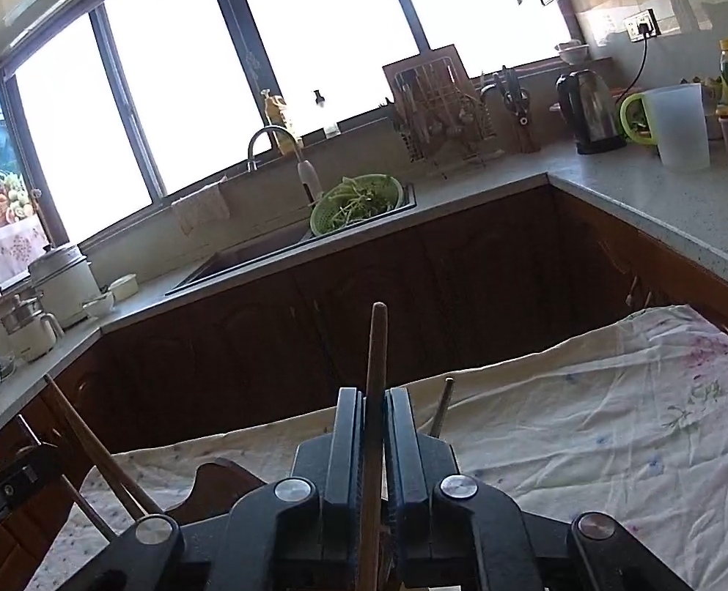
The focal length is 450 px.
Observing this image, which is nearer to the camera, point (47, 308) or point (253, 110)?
point (47, 308)

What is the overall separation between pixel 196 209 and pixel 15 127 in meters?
1.304

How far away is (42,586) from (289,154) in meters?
1.535

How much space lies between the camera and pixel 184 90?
5.749ft

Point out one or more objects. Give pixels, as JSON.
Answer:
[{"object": "single wooden chopstick", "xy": [377, 354]}]

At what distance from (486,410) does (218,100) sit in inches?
71.38

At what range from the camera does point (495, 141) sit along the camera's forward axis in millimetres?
1405

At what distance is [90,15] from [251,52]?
93.2cm

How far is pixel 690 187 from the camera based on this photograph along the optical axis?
0.598 meters

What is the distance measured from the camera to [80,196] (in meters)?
1.939

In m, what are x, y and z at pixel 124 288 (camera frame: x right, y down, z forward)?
(-0.933, -0.024, 1.585)

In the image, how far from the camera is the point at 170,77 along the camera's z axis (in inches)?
68.15

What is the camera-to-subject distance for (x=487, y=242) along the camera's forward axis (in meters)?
1.122

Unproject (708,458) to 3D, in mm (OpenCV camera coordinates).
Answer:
(258, 125, 250)

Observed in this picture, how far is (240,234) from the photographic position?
1734 millimetres

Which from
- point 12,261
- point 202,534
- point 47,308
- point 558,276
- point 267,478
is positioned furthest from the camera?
point 12,261

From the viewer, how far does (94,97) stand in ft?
5.743

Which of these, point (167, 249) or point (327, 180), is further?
point (167, 249)
